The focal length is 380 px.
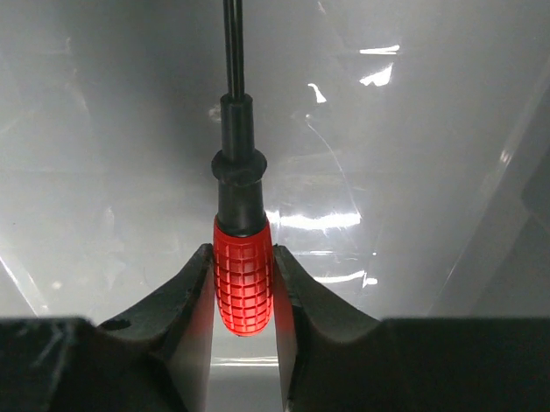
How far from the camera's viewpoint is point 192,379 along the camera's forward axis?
8.2 cm

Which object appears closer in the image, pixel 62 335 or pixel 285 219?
pixel 62 335

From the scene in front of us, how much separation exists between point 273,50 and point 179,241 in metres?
0.11

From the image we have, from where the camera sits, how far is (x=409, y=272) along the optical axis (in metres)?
0.22

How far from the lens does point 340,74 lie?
14.1 centimetres

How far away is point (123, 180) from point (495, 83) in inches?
6.15

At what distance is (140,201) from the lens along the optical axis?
175 mm

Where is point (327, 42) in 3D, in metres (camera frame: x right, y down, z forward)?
(0.018, -0.057, 0.133)

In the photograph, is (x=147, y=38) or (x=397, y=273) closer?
(x=147, y=38)

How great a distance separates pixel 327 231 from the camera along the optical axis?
19.2cm

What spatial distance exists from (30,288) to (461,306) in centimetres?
24.9

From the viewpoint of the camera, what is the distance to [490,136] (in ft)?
0.53

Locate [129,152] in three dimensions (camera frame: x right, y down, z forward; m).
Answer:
(-0.062, -0.023, 0.157)

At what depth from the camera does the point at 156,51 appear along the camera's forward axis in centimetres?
13.1

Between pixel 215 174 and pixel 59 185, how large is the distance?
9.1 centimetres

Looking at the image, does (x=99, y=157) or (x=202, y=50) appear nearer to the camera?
(x=202, y=50)

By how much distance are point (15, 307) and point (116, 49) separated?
0.555 feet

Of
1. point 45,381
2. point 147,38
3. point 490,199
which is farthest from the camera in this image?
point 490,199

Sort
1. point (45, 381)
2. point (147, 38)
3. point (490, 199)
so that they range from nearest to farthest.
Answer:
point (45, 381) < point (147, 38) < point (490, 199)

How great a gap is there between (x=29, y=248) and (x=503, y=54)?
229 millimetres

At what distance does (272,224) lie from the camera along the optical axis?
0.19 m

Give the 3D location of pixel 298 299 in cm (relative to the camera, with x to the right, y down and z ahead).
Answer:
(0.5, 2.3, 9.1)

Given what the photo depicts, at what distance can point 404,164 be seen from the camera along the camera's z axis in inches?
6.61
